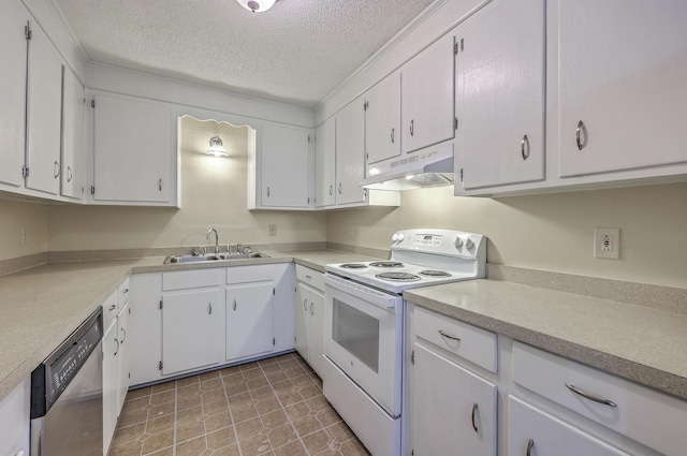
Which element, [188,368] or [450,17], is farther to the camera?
[188,368]

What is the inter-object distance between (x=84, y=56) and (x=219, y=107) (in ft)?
2.98

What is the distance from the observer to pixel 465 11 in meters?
1.41

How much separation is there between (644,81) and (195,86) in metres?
2.79

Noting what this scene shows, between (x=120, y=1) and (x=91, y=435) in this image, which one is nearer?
(x=91, y=435)

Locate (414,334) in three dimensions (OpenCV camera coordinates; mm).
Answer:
(320, 476, 1289)

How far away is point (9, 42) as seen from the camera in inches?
46.9

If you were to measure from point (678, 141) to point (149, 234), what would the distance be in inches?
126

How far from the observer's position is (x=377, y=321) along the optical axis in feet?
4.79

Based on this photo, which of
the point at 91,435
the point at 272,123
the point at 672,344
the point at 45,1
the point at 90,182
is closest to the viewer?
the point at 672,344

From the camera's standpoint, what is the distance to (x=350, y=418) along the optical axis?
1646 millimetres

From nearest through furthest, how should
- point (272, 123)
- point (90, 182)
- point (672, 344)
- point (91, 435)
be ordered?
point (672, 344) → point (91, 435) → point (90, 182) → point (272, 123)

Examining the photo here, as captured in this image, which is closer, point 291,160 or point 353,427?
point 353,427

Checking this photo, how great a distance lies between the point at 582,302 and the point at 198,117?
286 cm

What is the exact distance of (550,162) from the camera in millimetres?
1109

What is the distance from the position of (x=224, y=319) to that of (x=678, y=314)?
2532 mm

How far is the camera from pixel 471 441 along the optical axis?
1.04 m

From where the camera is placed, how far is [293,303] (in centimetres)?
260

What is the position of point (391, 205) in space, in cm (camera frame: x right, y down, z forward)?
(38, -18, 228)

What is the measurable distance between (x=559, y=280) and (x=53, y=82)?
2824mm

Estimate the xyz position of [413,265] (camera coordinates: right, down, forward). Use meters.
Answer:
(0.49, 0.26, 2.00)

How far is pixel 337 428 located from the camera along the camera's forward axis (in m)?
1.69

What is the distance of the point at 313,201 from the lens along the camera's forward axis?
2.98 meters
